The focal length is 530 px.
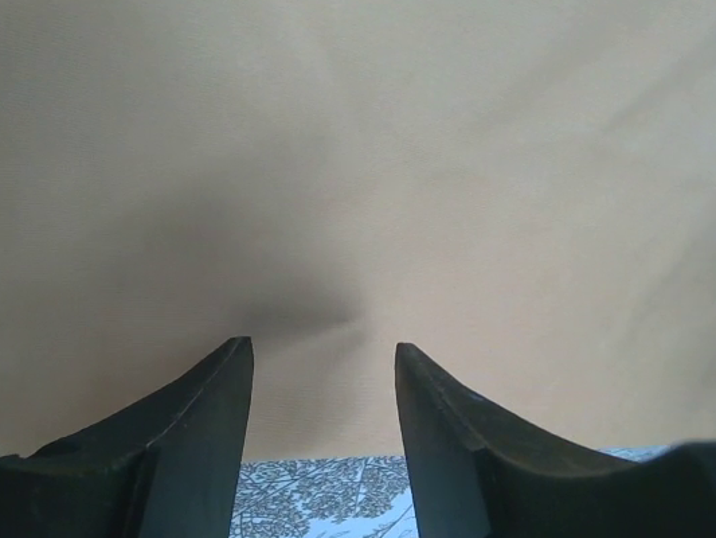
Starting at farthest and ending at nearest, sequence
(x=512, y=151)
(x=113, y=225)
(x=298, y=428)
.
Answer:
(x=298, y=428) → (x=512, y=151) → (x=113, y=225)

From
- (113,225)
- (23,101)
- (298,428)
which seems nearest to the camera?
(23,101)

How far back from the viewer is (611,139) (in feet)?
0.524

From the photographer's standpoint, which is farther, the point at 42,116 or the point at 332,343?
the point at 332,343

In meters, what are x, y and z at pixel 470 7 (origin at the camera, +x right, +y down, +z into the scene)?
(0.026, -0.059, 0.123)

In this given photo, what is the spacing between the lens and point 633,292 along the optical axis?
20.7 centimetres

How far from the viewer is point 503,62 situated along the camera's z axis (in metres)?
0.134

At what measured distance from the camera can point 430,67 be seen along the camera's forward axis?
12.7 centimetres

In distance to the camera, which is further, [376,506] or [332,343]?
[376,506]

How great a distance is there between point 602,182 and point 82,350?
0.161 meters

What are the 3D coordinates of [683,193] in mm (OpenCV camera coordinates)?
(110, -26, 185)

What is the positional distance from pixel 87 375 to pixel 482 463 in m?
0.117

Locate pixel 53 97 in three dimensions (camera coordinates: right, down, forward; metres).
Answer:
(-0.061, -0.034, 0.102)

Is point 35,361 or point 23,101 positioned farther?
point 35,361

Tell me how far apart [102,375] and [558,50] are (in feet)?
0.489

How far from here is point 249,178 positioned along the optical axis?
126 millimetres

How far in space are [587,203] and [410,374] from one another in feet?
0.298

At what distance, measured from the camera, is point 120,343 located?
5.47 inches

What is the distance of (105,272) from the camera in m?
0.126

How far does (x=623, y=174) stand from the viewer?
6.68 inches

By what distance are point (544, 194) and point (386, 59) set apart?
6.9 centimetres

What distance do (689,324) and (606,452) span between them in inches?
3.39

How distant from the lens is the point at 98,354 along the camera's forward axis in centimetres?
13.9
